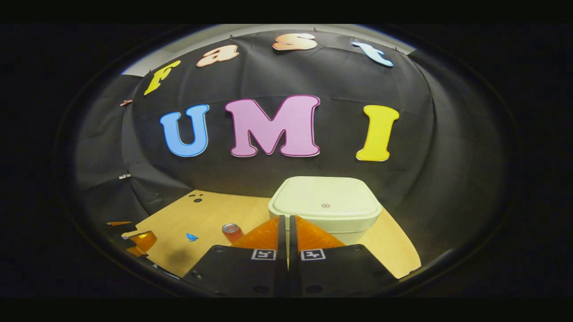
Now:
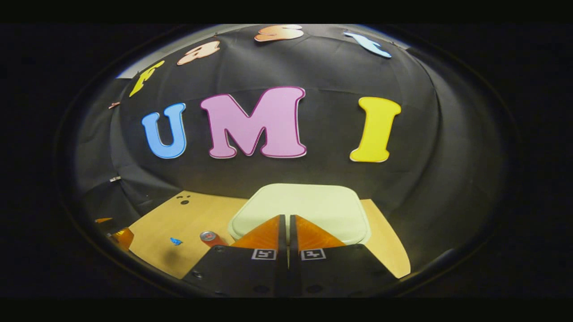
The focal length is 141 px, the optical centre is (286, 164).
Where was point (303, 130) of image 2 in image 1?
[317, 133]
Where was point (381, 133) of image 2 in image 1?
[382, 136]
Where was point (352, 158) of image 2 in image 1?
[357, 157]
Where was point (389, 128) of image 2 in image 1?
[389, 131]
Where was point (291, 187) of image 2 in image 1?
[312, 178]
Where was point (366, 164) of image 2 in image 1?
[370, 163]
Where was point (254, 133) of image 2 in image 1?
[275, 134]
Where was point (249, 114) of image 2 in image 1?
[271, 118]
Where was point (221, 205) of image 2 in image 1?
[236, 203]
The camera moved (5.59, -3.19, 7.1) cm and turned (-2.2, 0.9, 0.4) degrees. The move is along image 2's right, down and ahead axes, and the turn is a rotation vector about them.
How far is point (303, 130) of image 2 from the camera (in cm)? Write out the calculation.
Same point in image 1: (317, 133)
Lens distortion: too large to triangulate
Depth by eye ~ 45.4 cm
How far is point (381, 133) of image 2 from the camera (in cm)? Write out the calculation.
Same point in image 1: (382, 136)
Lens distortion: too large to triangulate
Depth by eye ~ 42.3 cm
